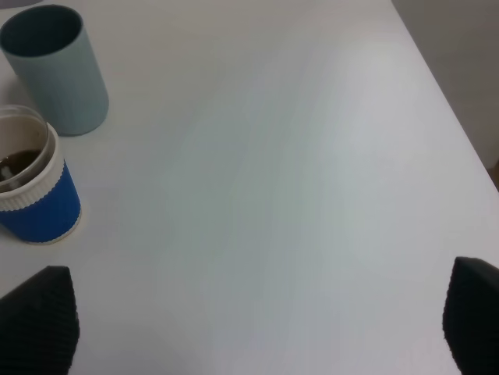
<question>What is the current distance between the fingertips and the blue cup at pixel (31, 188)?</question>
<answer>254 mm</answer>
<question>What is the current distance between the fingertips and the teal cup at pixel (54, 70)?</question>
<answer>339 mm</answer>
